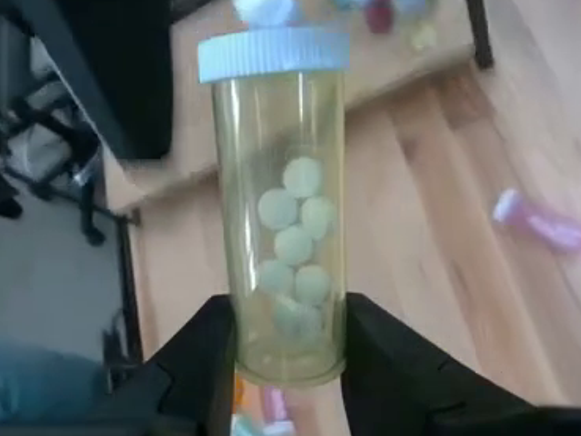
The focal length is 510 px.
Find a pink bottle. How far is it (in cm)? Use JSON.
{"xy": [564, 233], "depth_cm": 37.1}
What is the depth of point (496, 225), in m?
0.401
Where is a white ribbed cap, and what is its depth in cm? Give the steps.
Position in the image: (271, 49)
Edges: (198, 59), (349, 44)
Span in pixels = sqrt((349 - 198)**2 + (59 - 44)**2) = 152 px
Actual span ~ 2.6 cm
Depth = focal length * actual span / span in pixels = 510 * 2.6 / 152 = 8.7 cm
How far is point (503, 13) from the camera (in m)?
0.443
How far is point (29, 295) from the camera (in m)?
1.935
